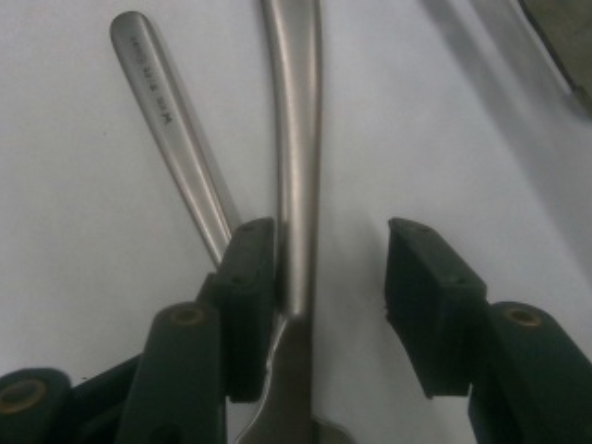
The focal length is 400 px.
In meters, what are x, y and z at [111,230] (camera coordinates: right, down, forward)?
(-0.055, 0.003, 0.120)

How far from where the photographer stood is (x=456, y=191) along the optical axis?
0.12 metres

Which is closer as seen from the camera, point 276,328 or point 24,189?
point 276,328

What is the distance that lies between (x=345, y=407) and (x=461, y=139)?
8.6 centimetres

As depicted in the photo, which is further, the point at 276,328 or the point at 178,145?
the point at 178,145

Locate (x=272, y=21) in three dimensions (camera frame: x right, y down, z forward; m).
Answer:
(-0.007, -0.061, 0.123)

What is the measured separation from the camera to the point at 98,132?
0.12 meters

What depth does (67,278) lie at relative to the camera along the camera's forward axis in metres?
0.12

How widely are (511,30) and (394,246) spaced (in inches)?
3.31

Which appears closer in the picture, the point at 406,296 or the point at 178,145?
the point at 406,296

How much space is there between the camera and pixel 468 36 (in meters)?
0.12

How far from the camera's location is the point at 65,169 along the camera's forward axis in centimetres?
12.1

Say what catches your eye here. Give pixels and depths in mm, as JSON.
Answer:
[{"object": "knife", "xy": [296, 185], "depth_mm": 117}]

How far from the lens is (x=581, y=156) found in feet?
0.39

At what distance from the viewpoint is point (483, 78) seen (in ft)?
0.40

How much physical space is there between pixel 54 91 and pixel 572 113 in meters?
0.16

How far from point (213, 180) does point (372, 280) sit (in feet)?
0.18

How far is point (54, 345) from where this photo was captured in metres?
0.12
